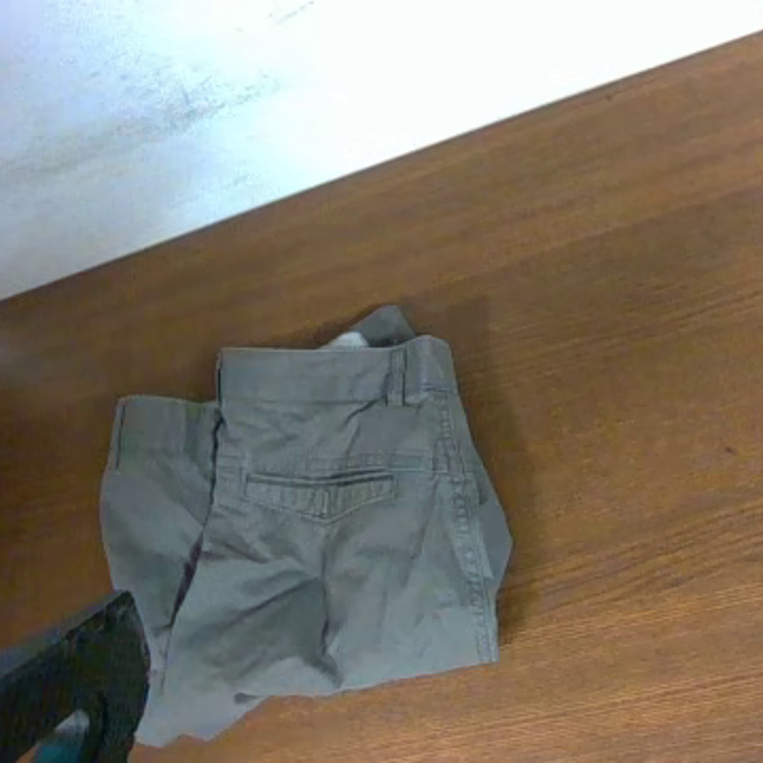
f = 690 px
To fit around the grey cloth, the fingers should spread 26.6 centimeters.
